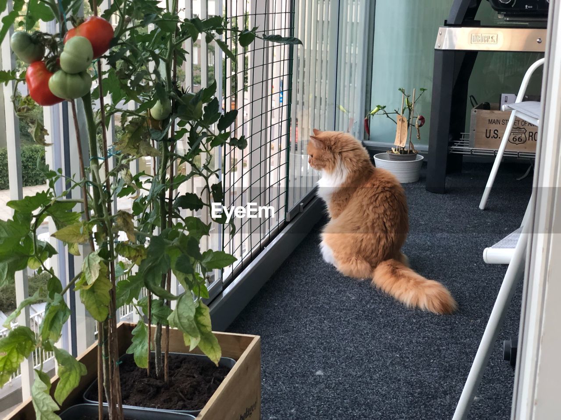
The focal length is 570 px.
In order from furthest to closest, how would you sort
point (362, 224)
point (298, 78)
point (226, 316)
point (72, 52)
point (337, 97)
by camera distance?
point (337, 97), point (298, 78), point (362, 224), point (226, 316), point (72, 52)

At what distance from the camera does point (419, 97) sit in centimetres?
396

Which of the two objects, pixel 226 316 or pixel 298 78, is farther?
pixel 298 78

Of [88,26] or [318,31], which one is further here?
[318,31]

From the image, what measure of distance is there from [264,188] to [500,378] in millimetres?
1107

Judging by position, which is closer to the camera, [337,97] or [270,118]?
[270,118]

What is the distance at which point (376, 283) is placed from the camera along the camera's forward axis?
2125mm

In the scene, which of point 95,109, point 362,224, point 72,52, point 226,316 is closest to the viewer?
point 72,52

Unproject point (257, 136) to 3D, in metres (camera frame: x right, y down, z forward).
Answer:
(-0.09, -0.28, 2.15)

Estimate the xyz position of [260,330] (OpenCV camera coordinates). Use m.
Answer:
(-0.07, 0.40, 1.87)

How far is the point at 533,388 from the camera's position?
604 millimetres

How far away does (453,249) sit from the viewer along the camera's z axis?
8.47 feet

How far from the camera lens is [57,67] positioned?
59cm

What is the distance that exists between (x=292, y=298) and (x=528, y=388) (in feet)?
4.98

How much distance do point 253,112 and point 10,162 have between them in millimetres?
1174

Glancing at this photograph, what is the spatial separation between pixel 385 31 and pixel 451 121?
1020mm

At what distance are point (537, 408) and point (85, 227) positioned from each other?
54cm

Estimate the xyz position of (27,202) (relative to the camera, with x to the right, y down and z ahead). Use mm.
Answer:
(-301, -9, 675)

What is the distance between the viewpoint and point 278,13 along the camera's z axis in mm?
2180

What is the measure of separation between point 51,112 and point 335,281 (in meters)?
1.40

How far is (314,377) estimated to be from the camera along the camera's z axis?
160 cm

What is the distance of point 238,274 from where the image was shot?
2051 millimetres

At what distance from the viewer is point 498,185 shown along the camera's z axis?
139 inches
